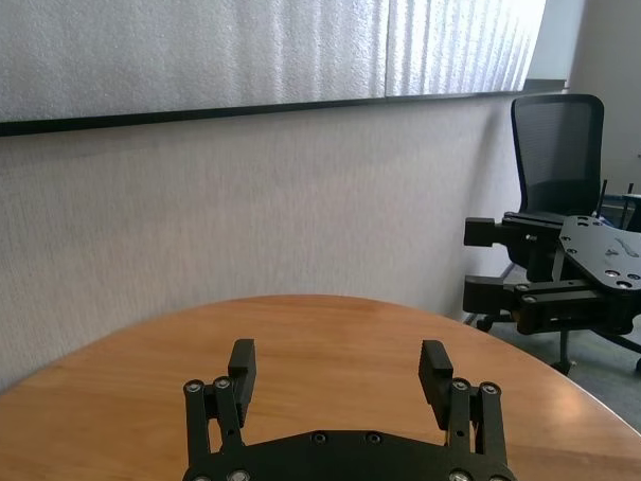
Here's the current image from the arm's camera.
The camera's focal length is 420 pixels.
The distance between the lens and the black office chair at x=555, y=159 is 62 in.
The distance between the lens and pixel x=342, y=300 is 22 in.
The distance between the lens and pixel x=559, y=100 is 61 in.
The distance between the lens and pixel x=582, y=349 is 67 in.
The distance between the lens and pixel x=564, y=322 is 8 in.
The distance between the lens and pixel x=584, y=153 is 64 in.
